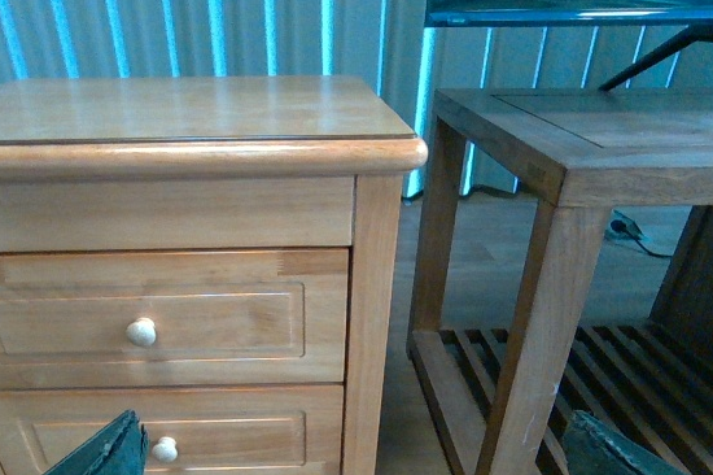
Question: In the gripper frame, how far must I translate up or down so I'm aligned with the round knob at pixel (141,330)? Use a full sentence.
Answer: The gripper's vertical error to the round knob at pixel (141,330), expressed in its own frame, is 17 cm down.

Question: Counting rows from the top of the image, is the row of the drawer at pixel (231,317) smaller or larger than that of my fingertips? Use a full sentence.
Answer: The row number is smaller for the drawer at pixel (231,317).

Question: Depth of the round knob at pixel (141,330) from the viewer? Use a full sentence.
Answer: The estimated depth of the round knob at pixel (141,330) from the camera is 45 cm.

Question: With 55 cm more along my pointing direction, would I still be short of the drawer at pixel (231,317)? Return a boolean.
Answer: False

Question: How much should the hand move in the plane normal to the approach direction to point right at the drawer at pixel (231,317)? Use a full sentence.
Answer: Aligning the claw with the drawer at pixel (231,317) in the gripper's frame takes 7 cm to the left and 17 cm down.

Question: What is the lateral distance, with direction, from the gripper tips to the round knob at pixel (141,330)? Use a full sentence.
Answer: The arm's lateral step to align the jaws with the round knob at pixel (141,330) is 15 cm to the left.

